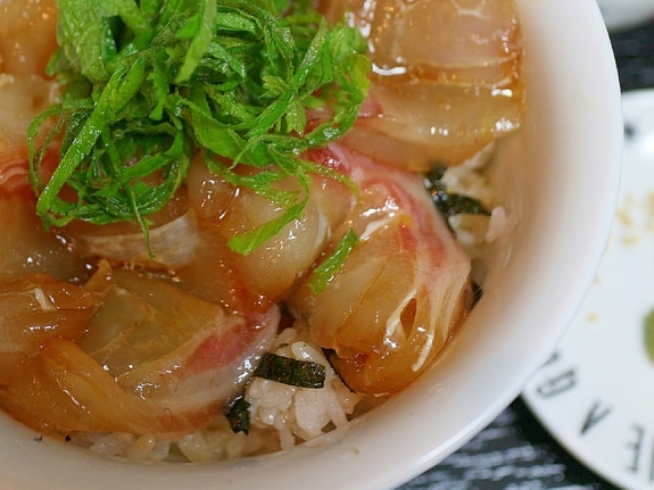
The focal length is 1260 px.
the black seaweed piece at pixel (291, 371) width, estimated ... 0.004m
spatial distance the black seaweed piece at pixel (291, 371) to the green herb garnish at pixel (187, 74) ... 0.049m
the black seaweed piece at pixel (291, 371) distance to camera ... 0.196m
